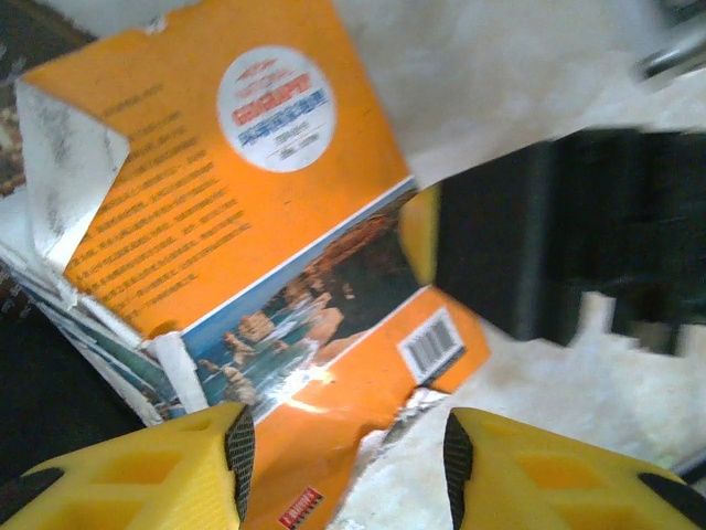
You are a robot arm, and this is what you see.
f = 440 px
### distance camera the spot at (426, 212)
146 mm or so.

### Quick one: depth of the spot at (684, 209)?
Close to 106 mm.

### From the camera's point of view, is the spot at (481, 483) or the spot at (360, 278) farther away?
The farther one is the spot at (360, 278).

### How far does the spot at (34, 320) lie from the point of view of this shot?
169 mm from the camera.

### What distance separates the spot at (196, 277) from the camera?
That's 172 mm.

